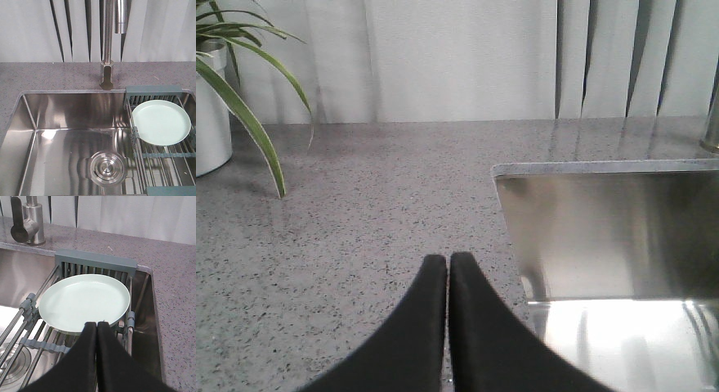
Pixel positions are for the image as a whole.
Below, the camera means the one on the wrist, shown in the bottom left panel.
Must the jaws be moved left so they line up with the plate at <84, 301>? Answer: yes
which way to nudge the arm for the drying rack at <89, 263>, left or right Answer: It's left for the drying rack at <89, 263>.
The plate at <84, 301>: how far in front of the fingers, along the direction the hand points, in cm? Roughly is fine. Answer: About 30 centimetres along the axis.
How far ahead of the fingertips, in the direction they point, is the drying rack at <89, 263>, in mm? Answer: About 370 millimetres.
